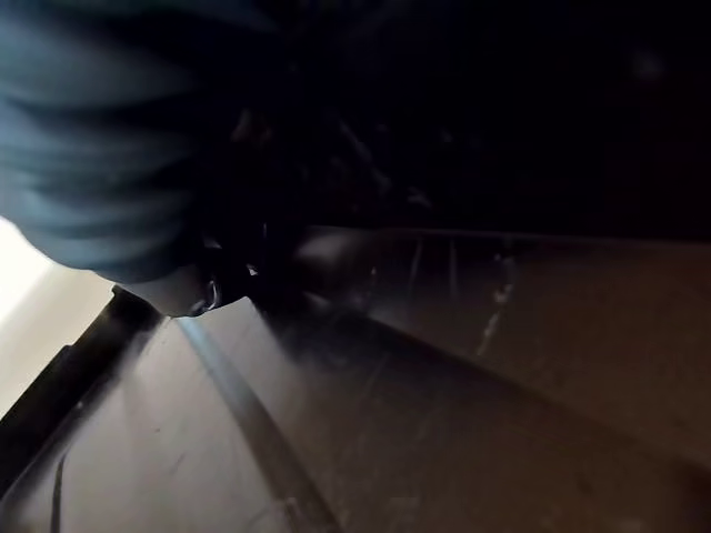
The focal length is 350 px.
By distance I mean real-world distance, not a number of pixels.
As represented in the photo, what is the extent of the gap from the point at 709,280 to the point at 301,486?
0.255ft

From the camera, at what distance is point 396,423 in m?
0.071

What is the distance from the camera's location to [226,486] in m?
0.092

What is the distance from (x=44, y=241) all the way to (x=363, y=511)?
8.0 cm

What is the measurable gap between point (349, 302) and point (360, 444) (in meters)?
0.036

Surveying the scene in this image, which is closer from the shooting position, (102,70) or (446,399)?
(102,70)

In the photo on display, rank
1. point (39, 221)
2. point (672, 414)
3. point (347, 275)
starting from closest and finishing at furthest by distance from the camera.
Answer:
point (672, 414) < point (39, 221) < point (347, 275)

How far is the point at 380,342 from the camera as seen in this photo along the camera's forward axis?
85mm

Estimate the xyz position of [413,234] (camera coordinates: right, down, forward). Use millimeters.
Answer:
(18, -12, 86)

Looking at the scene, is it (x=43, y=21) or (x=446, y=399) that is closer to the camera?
(x=43, y=21)

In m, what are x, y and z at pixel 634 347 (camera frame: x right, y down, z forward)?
(0.037, 0.008, 0.043)

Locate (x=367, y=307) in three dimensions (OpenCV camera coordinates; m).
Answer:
(0.008, 0.006, 0.094)

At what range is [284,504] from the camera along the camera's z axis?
0.254 feet

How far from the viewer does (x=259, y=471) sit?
87 mm

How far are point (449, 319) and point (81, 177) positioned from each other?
0.074 m

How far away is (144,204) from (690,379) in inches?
3.39

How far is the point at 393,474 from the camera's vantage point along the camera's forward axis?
0.066 metres

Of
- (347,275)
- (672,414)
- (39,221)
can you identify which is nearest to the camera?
(672,414)

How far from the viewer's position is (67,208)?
0.063 meters

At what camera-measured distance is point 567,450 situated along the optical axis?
51 mm

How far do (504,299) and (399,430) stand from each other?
0.033m

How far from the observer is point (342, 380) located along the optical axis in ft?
0.283
